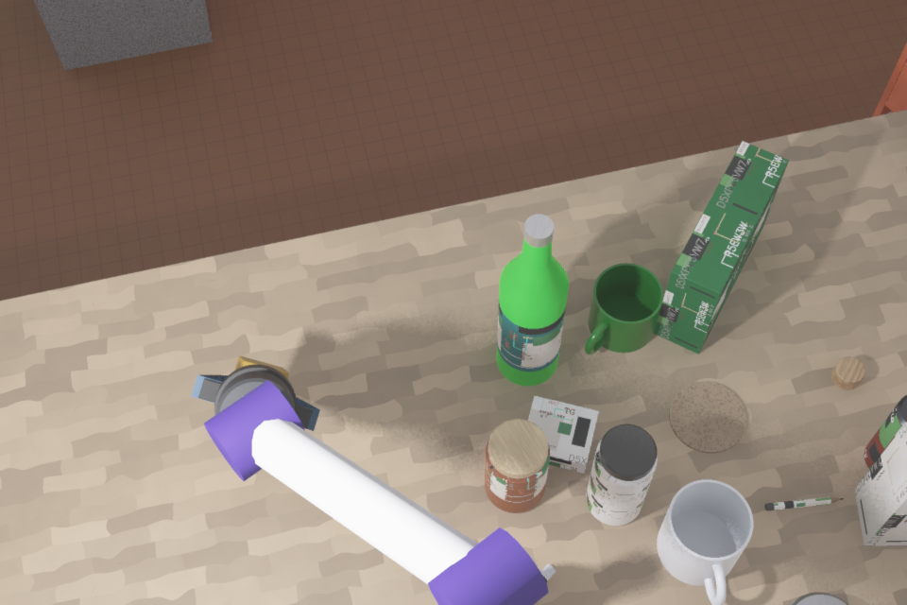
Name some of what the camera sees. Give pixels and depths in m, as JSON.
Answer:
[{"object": "mug", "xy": [706, 533], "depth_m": 1.401}, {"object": "bottle", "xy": [532, 308], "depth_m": 1.331}]

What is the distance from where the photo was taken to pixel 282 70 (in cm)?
290.4

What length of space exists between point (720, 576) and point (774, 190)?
0.463 metres

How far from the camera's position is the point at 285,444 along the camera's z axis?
98.2cm

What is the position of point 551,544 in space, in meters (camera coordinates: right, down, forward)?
(0.111, 0.275, 1.401)

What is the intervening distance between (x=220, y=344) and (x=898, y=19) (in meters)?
2.102

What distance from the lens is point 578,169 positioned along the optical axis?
2756 mm

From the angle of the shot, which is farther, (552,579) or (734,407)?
(734,407)

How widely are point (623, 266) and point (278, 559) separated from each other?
0.533 m

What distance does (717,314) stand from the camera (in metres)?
1.509

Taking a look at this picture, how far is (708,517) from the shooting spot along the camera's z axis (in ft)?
4.626

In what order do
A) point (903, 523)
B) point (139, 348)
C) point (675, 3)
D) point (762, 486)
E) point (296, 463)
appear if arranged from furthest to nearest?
point (675, 3) > point (139, 348) > point (762, 486) > point (903, 523) > point (296, 463)

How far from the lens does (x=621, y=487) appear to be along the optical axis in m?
1.299

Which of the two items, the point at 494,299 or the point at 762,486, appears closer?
the point at 762,486

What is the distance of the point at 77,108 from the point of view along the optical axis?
2.858 m

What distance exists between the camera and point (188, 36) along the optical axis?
2909 millimetres

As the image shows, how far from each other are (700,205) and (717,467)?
1.204 feet

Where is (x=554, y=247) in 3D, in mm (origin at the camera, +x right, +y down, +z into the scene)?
(130, -72, 1593)
